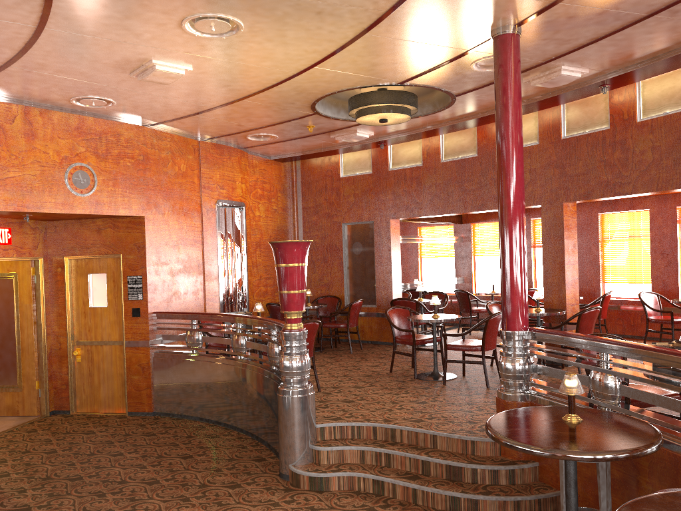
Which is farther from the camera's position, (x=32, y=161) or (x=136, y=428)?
(x=136, y=428)

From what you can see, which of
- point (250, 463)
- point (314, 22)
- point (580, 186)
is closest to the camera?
point (314, 22)

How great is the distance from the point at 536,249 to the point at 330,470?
7344 millimetres

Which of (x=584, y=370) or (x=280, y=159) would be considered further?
(x=280, y=159)

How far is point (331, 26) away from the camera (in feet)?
14.6

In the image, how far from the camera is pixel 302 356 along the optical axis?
5014 millimetres

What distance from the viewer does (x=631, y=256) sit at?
9.50 meters

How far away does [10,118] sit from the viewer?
601 cm

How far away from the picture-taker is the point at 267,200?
388 inches

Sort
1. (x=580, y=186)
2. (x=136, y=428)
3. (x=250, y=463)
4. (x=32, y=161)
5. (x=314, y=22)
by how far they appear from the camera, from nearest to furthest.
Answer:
1. (x=314, y=22)
2. (x=250, y=463)
3. (x=32, y=161)
4. (x=136, y=428)
5. (x=580, y=186)

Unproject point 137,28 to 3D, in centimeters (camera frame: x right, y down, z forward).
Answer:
(-149, -173, 435)

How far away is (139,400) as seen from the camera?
7263 mm

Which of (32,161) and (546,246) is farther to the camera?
(546,246)

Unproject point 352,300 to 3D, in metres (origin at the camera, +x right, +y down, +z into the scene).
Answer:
(0.20, 0.63, 10.15)

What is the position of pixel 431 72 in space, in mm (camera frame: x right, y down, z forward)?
(867, -1829, 5635)

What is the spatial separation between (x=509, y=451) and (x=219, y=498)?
2.29 meters

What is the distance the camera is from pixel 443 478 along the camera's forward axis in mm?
4556

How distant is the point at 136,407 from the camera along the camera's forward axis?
728 cm

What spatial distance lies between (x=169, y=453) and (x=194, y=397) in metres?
1.20

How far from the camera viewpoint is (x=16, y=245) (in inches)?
274

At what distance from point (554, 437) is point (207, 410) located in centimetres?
482

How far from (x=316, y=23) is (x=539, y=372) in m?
3.13

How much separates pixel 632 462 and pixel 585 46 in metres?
3.41
